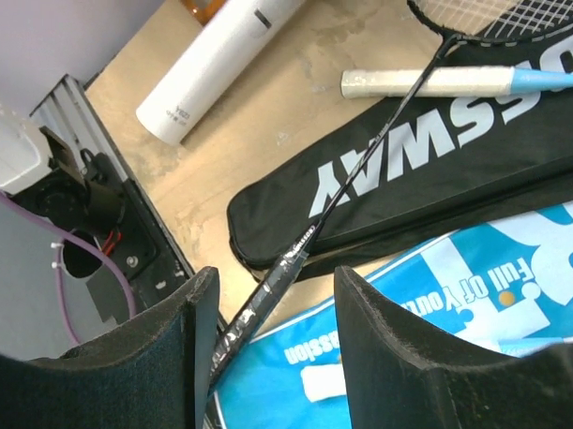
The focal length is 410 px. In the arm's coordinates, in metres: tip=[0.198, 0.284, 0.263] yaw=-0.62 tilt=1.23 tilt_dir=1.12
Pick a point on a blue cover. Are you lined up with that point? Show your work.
Blue cover: pixel (555, 272)
Where the gripper would land if it went straight down: (396, 320)
Gap right in the picture: about 0.126 m
Gap up in the picture: about 0.032 m
Picture right, in the arm's axes = (cos(yaw), sin(yaw)) = (cos(-0.62), sin(-0.62)) = (0.814, -0.581)
Picture up, in the arm's axes = (-sin(yaw), cos(yaw)) = (0.581, 0.814)
Move = gap right * picture right + gap up * picture up = 0.126 * (0.814, -0.581) + 0.032 * (0.581, 0.814) = (0.121, -0.047) m
New position = tip + move = (0.198, 0.284) + (0.121, -0.047) = (0.319, 0.237) m
Distance to move = sqrt(0.121^2 + (-0.047)^2) = 0.130 m
Lined up (within 0.02 m)? 0.130 >= 0.02, so no
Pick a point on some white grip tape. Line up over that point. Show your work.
White grip tape: pixel (324, 377)
Where the gripper would land if it went straight down: (396, 320)
Gap right in the picture: about -0.065 m
Gap up in the picture: about -0.049 m
Picture right, in the arm's axes = (cos(yaw), sin(yaw)) = (cos(-0.62), sin(-0.62)) = (0.814, -0.581)
Picture up, in the arm's axes = (-sin(yaw), cos(yaw)) = (0.581, 0.814)
Move = gap right * picture right + gap up * picture up = -0.065 * (0.814, -0.581) + (-0.049) * (0.581, 0.814) = (-0.081, -0.002) m
New position = tip + move = (0.198, 0.284) + (-0.081, -0.002) = (0.117, 0.282) m
Distance to move = sqrt((-0.081)^2 + (-0.002)^2) = 0.081 m
Lined up already (within 0.02 m)? 0.081 >= 0.02, so no
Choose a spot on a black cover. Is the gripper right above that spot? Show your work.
Black cover: pixel (525, 152)
Where the gripper would land if it went straight down: (396, 320)
Gap right in the picture: about 0.121 m
Gap up in the picture: about 0.137 m
Picture right, in the arm's axes = (cos(yaw), sin(yaw)) = (cos(-0.62), sin(-0.62)) = (0.814, -0.581)
Picture up, in the arm's axes = (-sin(yaw), cos(yaw)) = (0.581, 0.814)
Move = gap right * picture right + gap up * picture up = 0.121 * (0.814, -0.581) + 0.137 * (0.581, 0.814) = (0.178, 0.041) m
New position = tip + move = (0.198, 0.284) + (0.178, 0.041) = (0.376, 0.325) m
Distance to move = sqrt(0.178^2 + 0.041^2) = 0.183 m
Lined up (within 0.02 m)? 0.183 >= 0.02, so no
